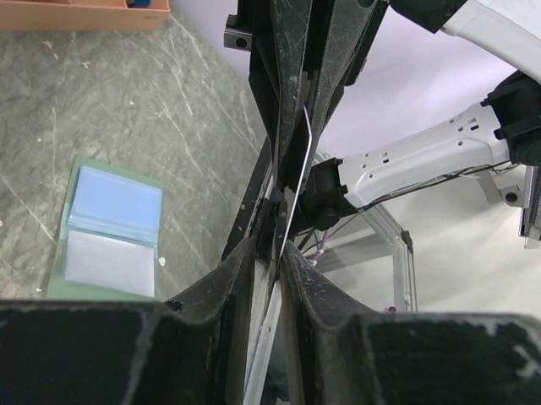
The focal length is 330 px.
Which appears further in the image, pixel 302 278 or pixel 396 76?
pixel 396 76

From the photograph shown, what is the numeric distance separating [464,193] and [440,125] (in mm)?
695

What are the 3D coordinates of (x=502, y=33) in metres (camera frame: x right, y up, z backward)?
(0.201, 0.148, -0.282)

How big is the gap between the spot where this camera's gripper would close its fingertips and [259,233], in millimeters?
375

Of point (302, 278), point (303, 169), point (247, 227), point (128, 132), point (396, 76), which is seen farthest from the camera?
point (396, 76)

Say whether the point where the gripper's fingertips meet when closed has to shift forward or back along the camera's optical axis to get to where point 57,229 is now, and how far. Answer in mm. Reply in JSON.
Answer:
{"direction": "forward", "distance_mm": 172}

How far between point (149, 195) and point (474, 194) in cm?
94.8

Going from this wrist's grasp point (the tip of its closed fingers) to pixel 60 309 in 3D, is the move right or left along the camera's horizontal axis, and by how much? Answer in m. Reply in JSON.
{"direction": "left", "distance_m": 0.023}

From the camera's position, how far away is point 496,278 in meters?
1.201

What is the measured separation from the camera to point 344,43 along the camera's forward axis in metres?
0.127

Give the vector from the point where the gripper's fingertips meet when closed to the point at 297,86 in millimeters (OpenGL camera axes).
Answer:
(10, 66, 18)

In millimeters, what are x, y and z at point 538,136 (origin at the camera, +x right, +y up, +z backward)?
(279, 71, -340)

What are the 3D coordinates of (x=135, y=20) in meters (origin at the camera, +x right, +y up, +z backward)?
(-0.193, 0.265, -0.470)

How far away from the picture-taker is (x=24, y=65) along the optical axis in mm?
354

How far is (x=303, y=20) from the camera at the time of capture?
12.5cm

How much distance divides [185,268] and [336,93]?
0.320m

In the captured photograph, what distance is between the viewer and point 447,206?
102.6 cm

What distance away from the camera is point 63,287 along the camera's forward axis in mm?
304

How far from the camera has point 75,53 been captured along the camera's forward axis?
1.330 ft

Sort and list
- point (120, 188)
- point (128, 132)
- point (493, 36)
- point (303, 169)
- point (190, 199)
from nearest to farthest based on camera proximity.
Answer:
point (303, 169) → point (493, 36) → point (120, 188) → point (128, 132) → point (190, 199)

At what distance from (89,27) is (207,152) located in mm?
222

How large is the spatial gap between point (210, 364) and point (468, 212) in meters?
1.158

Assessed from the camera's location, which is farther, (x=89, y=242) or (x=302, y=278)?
(x=89, y=242)

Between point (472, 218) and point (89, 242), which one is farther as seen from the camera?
point (472, 218)

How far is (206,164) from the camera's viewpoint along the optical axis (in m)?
0.501

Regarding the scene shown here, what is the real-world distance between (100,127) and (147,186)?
0.295 ft

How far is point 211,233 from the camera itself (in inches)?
18.11
